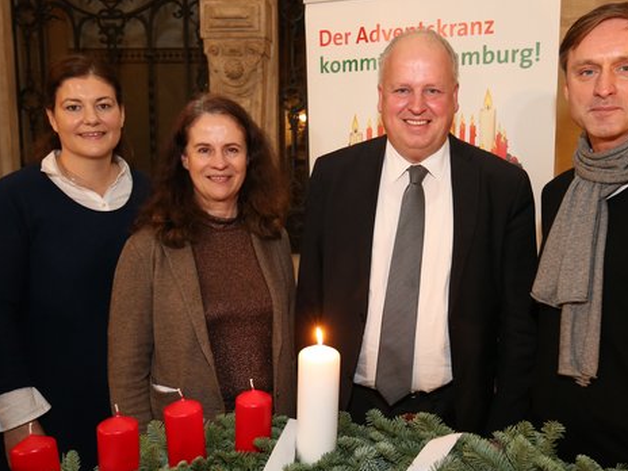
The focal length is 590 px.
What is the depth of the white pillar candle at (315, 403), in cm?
82.4
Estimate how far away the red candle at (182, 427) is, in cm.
88.6
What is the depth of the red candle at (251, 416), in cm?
91.7
